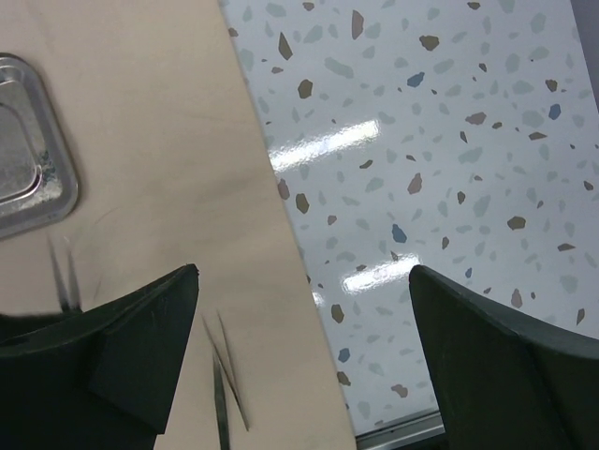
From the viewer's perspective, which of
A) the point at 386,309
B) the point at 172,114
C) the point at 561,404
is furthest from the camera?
the point at 386,309

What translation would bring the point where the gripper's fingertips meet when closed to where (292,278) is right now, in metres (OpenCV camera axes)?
(-0.013, 0.031, 0.224)

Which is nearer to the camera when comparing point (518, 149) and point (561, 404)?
point (561, 404)

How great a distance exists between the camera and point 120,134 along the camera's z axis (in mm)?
358

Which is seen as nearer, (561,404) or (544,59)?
(561,404)

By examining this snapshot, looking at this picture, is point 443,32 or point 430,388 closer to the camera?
point 443,32

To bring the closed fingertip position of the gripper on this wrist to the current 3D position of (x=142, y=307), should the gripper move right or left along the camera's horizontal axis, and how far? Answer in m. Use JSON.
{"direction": "left", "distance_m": 0.043}

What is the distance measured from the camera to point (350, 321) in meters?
0.38

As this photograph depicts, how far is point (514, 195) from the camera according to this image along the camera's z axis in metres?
0.37

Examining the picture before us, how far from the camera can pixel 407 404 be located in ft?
1.28

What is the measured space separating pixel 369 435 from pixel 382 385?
0.189ft

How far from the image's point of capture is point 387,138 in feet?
1.20

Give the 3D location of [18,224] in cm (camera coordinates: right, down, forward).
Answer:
(-28.7, -0.6, 36.2)

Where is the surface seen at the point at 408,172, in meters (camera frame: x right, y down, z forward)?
(0.102, -0.059, 0.369)

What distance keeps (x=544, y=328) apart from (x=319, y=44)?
0.34 meters

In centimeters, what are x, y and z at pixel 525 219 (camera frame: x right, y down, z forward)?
(22.5, -1.1, 37.6)

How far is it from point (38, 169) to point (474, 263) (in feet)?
1.47

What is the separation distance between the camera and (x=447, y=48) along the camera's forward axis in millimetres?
360

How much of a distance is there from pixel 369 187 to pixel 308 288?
11.8 cm

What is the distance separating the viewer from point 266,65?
1.173ft

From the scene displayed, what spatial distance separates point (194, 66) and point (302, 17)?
0.12m

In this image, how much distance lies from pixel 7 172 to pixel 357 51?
36.4 centimetres

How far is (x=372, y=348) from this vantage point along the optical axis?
0.39 m

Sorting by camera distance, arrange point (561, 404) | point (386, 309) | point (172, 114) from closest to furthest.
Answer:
point (561, 404) < point (172, 114) < point (386, 309)

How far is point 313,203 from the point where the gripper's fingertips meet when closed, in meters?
0.23

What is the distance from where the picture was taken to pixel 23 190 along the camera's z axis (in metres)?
0.36

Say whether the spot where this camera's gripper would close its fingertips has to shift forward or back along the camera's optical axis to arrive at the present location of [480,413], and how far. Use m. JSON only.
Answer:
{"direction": "back", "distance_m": 0.059}
